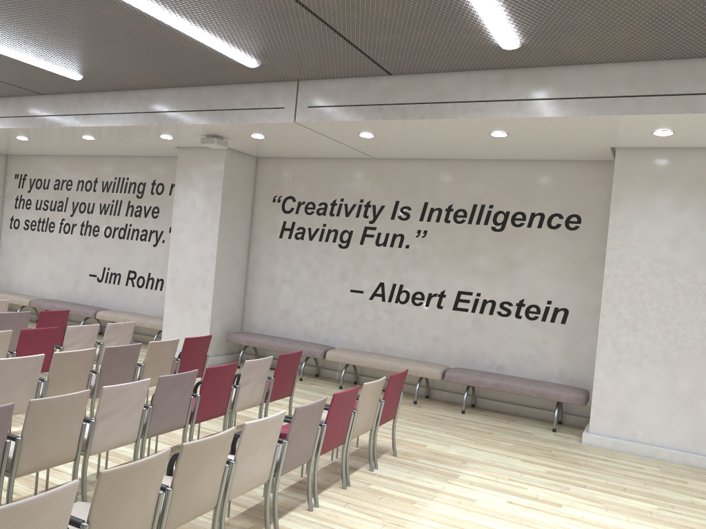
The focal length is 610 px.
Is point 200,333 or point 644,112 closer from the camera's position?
point 644,112

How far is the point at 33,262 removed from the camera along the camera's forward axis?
13.0 metres

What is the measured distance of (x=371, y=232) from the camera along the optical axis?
31.1ft

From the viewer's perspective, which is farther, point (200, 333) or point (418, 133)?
point (200, 333)

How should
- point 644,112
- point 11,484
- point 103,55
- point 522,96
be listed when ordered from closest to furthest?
point 11,484 < point 644,112 < point 522,96 < point 103,55

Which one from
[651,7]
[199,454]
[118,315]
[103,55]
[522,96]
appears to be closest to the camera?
[199,454]

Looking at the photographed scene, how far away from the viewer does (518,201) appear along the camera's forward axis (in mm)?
8495

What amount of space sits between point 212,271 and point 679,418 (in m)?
6.78

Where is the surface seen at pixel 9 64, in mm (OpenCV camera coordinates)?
(-4377, -2563, 7801)

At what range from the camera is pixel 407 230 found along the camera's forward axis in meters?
9.22

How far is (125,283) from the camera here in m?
11.8

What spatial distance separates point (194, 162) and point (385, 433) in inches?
221

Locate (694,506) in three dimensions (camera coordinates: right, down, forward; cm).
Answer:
(305, 216, 547)

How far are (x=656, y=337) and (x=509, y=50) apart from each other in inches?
144

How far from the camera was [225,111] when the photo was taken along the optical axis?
7825mm

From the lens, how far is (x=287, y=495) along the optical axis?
16.0 ft

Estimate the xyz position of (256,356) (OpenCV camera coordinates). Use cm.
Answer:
(-162, 153, 1022)

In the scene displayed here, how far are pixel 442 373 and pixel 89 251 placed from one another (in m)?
7.77

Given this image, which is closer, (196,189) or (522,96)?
(522,96)

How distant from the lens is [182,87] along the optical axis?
816cm

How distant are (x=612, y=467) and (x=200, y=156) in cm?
739

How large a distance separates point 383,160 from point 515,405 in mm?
4090

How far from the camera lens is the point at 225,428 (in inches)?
224
